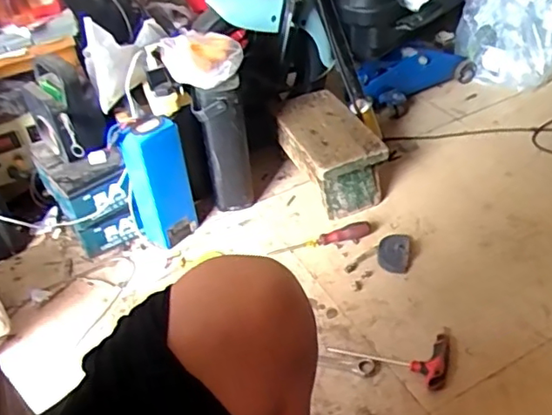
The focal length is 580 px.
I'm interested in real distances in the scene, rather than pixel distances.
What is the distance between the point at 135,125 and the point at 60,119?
13.8cm

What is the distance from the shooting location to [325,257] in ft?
3.836

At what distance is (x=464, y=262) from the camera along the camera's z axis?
1147 mm

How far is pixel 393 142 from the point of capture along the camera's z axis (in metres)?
1.441

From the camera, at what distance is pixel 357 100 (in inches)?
52.56

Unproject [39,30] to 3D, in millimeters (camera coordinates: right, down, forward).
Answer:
(-473, -354, 1167)

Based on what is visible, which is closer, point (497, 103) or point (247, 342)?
point (247, 342)

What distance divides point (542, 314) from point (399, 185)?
426 millimetres

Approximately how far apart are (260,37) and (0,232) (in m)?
0.708

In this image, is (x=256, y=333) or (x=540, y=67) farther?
(x=540, y=67)

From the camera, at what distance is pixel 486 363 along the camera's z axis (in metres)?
0.971

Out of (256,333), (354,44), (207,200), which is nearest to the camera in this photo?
(256,333)

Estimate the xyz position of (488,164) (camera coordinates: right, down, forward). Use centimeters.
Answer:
(50.4, -10.2, 138.1)

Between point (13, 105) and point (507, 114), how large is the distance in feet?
3.993

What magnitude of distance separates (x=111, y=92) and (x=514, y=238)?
87.2 cm

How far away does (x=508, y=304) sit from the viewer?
1.057 m

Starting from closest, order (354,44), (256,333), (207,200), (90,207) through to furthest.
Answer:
(256,333) → (90,207) → (207,200) → (354,44)

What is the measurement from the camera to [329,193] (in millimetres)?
1215

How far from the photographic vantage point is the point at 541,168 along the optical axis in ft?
4.396

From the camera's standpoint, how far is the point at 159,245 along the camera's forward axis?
1.250 m

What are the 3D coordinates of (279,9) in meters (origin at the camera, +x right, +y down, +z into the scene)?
(0.007, -0.462, 1.361)

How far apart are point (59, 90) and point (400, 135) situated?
82.0cm

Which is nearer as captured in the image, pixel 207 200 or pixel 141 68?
pixel 141 68
